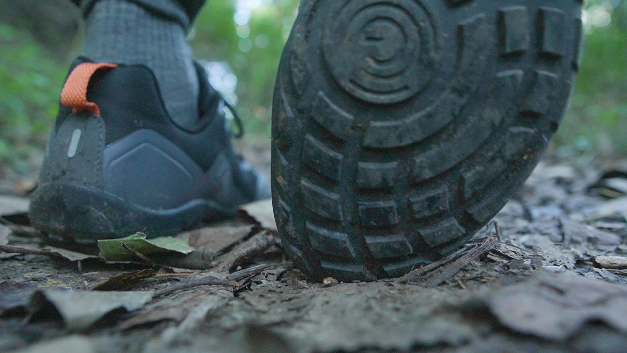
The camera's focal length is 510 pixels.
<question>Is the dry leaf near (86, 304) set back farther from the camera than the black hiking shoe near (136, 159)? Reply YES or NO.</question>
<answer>NO.</answer>
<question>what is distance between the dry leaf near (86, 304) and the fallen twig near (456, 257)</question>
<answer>146 mm.</answer>
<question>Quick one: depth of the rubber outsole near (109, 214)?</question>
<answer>258 mm.</answer>
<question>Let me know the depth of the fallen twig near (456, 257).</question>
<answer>218 mm.</answer>
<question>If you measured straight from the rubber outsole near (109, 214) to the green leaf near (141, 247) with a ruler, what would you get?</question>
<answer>29 mm.</answer>
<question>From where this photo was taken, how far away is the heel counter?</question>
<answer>257 mm.</answer>
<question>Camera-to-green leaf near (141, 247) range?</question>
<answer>244 mm.</answer>
